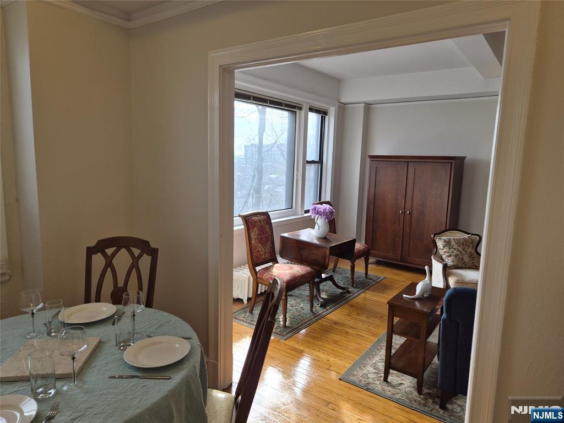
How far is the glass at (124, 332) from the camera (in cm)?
161.5
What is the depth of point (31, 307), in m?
1.645
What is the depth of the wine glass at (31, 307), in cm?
169.2
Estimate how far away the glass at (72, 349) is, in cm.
137.8
